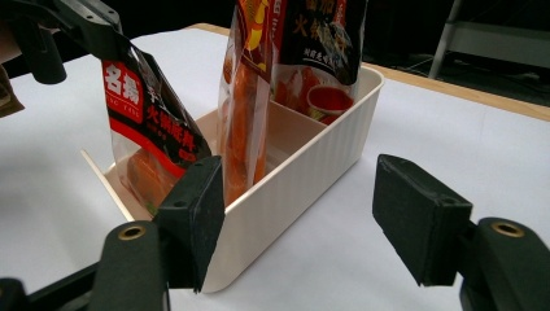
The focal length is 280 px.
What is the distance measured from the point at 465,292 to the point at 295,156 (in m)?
0.124

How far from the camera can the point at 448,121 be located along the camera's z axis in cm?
35.1

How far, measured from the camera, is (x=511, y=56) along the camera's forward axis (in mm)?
1351

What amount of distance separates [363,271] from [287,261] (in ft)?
0.193

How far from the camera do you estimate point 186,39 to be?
62.6 centimetres

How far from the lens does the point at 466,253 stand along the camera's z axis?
0.066 meters

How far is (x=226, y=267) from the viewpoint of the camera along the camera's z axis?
18.6cm

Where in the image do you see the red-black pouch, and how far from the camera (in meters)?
[152, 122], 0.174 meters

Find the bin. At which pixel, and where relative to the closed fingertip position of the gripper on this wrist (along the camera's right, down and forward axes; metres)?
(305, 161), offset (0.013, -0.002, 0.085)

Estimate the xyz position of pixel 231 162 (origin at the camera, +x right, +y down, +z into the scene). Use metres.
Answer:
(-0.027, 0.005, 0.178)

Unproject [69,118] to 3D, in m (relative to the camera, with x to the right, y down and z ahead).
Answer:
(-0.295, -0.053, 0.402)

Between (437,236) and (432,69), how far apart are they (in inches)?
70.62

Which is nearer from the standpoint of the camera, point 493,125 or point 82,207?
point 82,207

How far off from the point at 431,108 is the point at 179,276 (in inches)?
15.59

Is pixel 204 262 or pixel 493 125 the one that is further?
pixel 493 125

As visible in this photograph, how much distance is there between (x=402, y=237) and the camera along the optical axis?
0.082m

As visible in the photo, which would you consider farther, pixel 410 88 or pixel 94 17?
pixel 410 88

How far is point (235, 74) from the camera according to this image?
14.8 centimetres

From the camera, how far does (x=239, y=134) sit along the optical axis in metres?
0.160
